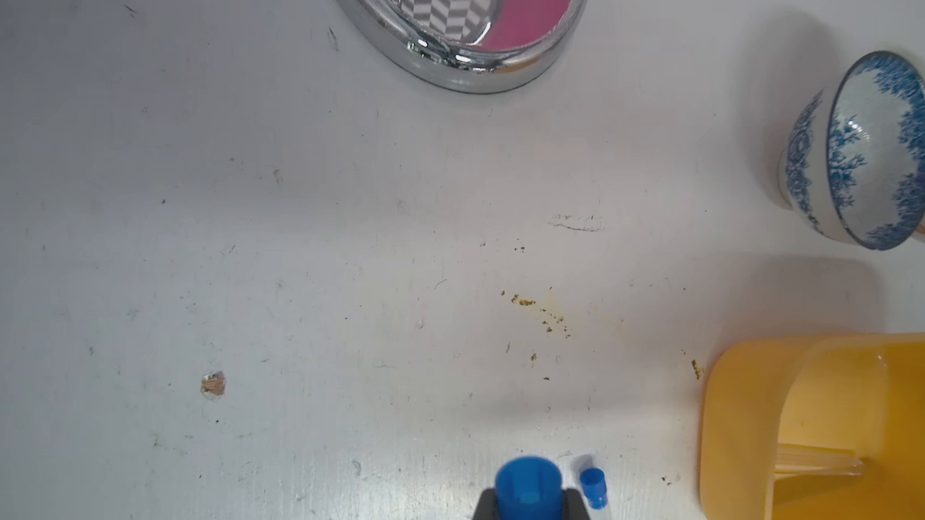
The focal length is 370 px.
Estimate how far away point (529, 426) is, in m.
0.238
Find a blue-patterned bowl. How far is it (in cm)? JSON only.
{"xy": [858, 158], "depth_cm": 30.1}
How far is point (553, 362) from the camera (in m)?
0.241
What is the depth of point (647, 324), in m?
0.265
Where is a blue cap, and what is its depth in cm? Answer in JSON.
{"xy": [530, 477], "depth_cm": 9.0}
